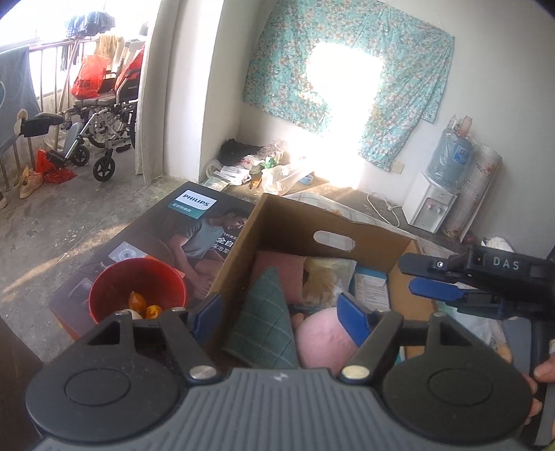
The point at column 245, row 212 is how far from the camera (m)? 0.68 metres
What is the distance between the camera and the point at column 201, row 130 (m)? 1.38 metres
Where along the depth axis is the point at column 199, row 203, counting from the camera (m)? 0.67 metres
Q: distance between the point at column 227, row 52 and the point at column 201, row 130 (m)? 0.52 metres
what is distance between the point at column 199, row 203 and the point at column 257, row 85
Measure in m. 1.42 metres
